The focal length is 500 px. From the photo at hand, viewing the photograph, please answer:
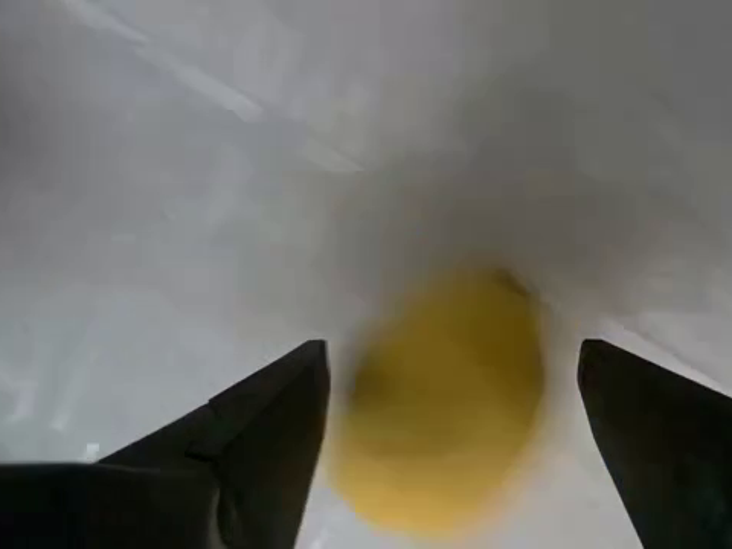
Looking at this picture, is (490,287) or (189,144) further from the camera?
(189,144)

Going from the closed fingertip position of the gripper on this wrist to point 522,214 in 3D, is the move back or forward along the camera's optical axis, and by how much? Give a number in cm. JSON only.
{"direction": "forward", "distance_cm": 2.5}

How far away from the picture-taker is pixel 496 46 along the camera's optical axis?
123 mm

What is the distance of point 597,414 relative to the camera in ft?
0.31

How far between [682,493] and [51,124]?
7.59 inches

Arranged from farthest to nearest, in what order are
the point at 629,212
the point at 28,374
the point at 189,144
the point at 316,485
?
the point at 28,374, the point at 316,485, the point at 189,144, the point at 629,212

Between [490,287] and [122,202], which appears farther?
[122,202]

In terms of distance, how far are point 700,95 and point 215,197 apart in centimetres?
13.6

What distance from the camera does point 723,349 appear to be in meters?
0.13

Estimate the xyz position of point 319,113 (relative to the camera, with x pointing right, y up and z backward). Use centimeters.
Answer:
(-1.3, 4.5, -14.1)

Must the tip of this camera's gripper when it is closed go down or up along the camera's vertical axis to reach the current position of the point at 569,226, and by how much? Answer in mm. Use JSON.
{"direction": "up", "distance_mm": 33}

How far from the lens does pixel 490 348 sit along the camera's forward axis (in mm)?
107

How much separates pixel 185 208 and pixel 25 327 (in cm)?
8.7

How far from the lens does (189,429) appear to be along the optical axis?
0.226 ft

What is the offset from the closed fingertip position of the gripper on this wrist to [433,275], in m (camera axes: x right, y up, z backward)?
(0.000, 0.020, -0.036)

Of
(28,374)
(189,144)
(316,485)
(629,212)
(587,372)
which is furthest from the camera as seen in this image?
(28,374)

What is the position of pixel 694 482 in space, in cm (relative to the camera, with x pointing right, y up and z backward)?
(4.7, -3.0, -6.5)

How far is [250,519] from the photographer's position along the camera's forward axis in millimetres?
69

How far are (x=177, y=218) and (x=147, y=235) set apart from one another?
1.3 centimetres

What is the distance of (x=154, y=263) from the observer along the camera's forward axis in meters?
0.17

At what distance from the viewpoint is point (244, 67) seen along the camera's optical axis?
143mm

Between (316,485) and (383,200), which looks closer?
(383,200)

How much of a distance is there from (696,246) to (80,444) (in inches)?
8.99

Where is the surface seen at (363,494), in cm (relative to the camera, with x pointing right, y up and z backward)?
(0.0, -4.9, -11.0)

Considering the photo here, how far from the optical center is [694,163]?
118mm

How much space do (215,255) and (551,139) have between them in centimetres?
10.7

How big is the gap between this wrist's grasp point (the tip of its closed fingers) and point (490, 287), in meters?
0.03
